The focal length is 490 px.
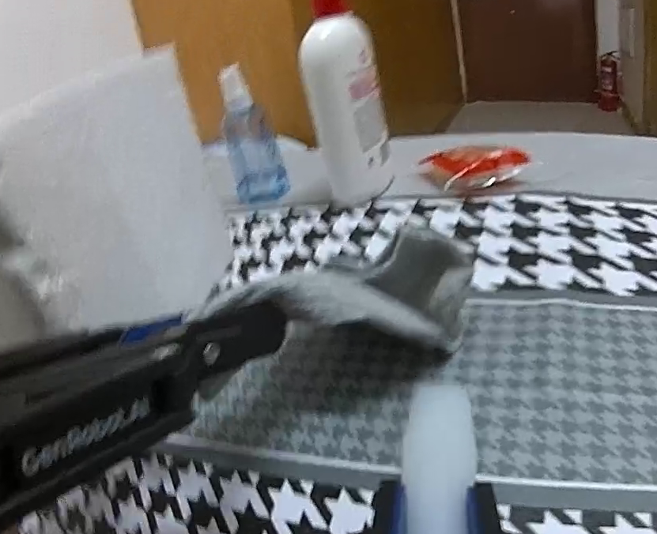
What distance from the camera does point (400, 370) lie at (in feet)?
0.688

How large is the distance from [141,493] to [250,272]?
6.81 inches

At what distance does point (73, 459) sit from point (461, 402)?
114mm

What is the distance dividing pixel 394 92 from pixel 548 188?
6.425 feet

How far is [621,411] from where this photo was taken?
0.155 meters

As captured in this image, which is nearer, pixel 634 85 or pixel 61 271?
pixel 61 271

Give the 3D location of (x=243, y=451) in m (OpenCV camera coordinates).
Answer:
(-0.038, 0.076, 0.194)

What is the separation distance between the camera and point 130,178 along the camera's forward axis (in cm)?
24.1

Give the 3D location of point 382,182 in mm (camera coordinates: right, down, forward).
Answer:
(41, -68, 384)

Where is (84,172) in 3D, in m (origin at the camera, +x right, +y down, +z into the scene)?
(-0.116, -0.049, 0.207)

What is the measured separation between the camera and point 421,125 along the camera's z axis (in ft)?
8.427

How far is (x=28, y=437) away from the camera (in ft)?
0.251

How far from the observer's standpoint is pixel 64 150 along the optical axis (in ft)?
0.643

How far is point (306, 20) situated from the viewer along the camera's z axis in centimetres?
139.0

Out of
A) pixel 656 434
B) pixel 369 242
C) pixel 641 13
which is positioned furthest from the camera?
pixel 641 13

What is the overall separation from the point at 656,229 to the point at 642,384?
14.4cm

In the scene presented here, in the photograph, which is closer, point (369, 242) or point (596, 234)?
point (596, 234)

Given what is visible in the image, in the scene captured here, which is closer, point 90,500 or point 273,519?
point 273,519

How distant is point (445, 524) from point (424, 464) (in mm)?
21

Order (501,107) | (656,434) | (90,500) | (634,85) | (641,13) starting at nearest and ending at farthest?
(656,434) → (90,500) → (641,13) → (634,85) → (501,107)

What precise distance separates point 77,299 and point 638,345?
0.255m

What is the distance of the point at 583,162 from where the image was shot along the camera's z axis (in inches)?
14.39

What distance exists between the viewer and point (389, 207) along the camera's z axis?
36.1 centimetres
